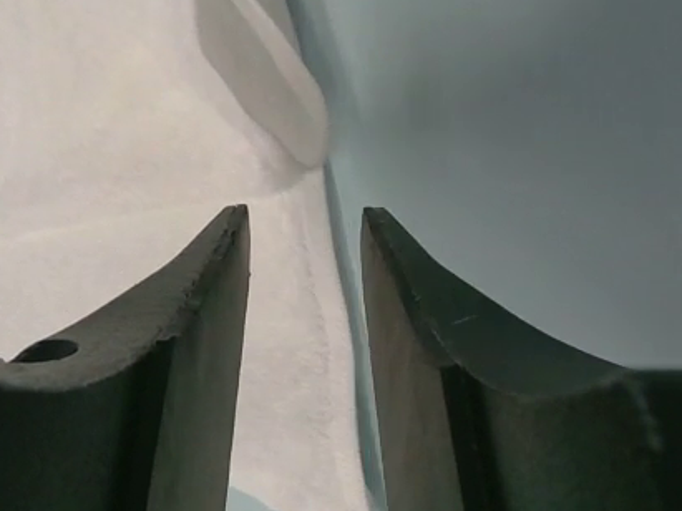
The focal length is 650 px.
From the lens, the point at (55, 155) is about 26.1 cm away.
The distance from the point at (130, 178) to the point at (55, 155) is 5.0 cm.
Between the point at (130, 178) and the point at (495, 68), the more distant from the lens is the point at (130, 178).
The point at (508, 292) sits 16.4 cm from the camera.
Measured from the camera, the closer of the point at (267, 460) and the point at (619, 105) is the point at (619, 105).
